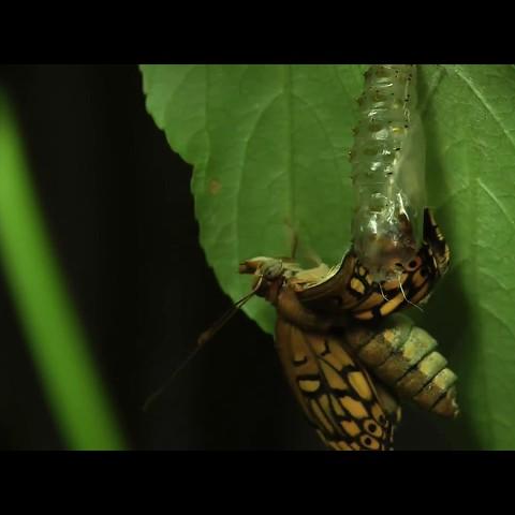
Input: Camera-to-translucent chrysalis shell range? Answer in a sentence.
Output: I'd estimate 4.7 inches.
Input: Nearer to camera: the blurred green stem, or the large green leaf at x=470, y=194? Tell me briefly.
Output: Looks like the large green leaf.
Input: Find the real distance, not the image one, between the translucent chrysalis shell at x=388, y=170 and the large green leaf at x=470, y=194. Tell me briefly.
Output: 0.4 inches or so.
